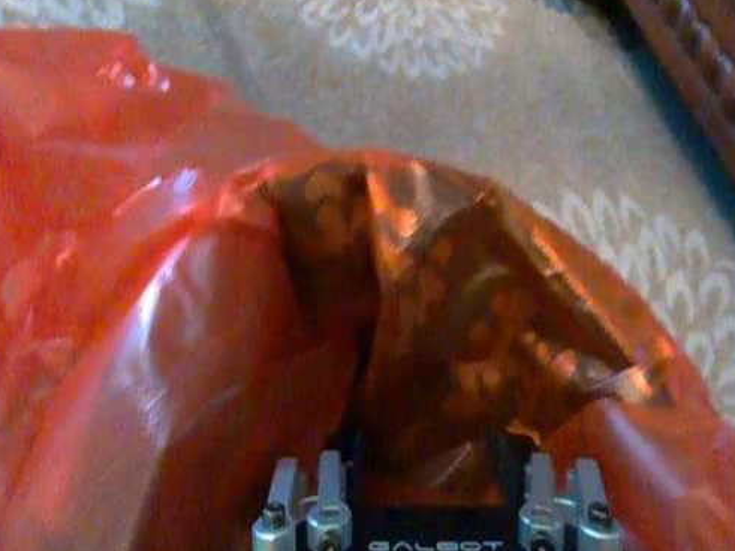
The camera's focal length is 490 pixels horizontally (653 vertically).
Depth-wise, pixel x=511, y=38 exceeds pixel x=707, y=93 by 14 cm.
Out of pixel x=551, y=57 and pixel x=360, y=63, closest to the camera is pixel x=360, y=63.
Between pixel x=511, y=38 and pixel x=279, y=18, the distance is 32 cm.
